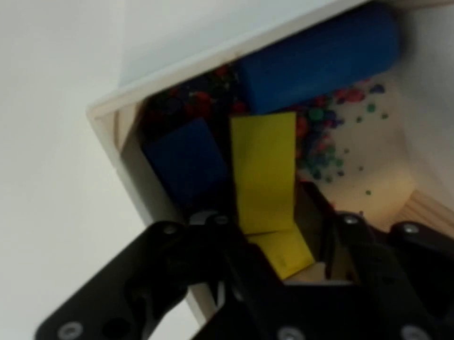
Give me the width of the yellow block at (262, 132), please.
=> 28 millimeters.
